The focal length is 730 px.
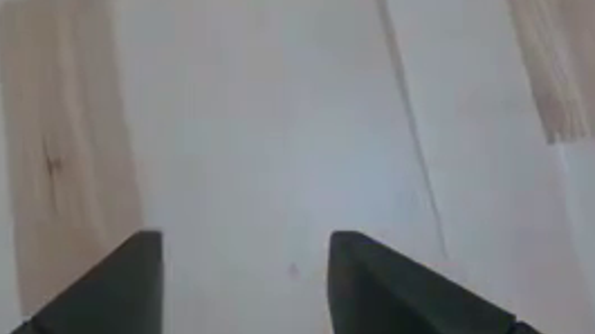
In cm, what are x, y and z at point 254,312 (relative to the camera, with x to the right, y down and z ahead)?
(-1.4, 4.4, 22.3)

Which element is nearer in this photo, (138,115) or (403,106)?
(138,115)

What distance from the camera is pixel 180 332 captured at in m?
0.217

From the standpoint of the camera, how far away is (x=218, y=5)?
9.59 inches

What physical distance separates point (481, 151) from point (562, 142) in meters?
0.029

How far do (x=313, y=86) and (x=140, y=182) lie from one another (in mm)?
66

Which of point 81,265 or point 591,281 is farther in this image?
point 591,281

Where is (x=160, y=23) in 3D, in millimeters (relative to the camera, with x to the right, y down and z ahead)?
(-46, -48, 237)

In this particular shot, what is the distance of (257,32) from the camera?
244 mm

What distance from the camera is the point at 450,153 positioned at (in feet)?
0.819

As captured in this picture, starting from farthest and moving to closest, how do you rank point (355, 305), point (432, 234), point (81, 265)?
point (432, 234)
point (81, 265)
point (355, 305)

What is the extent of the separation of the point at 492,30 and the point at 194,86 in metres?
0.107

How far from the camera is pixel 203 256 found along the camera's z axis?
8.80 inches

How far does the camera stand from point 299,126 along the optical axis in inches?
9.46

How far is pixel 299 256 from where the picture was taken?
23.0cm

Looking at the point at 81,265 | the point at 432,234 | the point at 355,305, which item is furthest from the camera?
the point at 432,234

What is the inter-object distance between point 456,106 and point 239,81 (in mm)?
74

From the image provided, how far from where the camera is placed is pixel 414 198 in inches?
9.58

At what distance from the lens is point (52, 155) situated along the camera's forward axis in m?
0.220

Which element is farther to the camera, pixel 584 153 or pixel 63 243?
pixel 584 153

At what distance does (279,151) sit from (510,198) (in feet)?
0.253

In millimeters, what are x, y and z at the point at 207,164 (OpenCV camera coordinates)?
(-29, -1, 230)

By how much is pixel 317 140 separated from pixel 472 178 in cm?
5.2
